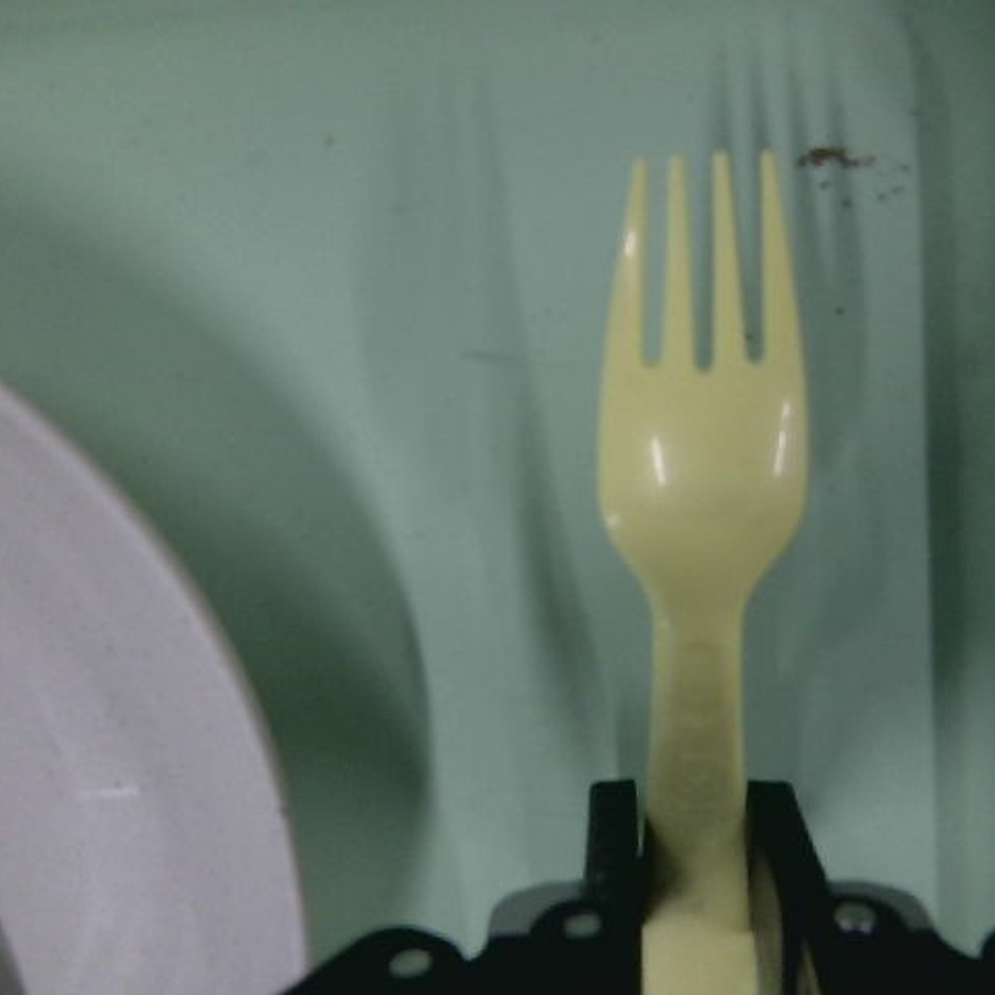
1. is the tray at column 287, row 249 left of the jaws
yes
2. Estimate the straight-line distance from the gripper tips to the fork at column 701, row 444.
6.9 cm
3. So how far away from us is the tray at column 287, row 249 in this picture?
14.6 cm
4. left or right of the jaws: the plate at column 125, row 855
left
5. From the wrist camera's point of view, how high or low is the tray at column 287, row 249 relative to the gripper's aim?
9.7 cm up
